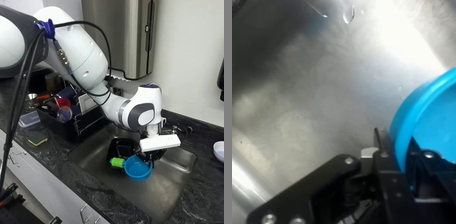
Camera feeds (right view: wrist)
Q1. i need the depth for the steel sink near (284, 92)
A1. Its depth is about 32.6 centimeters.

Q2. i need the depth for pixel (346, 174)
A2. Its depth is about 11.0 centimeters.

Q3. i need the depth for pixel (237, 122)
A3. Its depth is about 33.8 centimeters.

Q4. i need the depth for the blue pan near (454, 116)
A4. Its depth is about 18.3 centimeters.

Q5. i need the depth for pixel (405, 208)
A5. Its depth is about 8.0 centimeters.

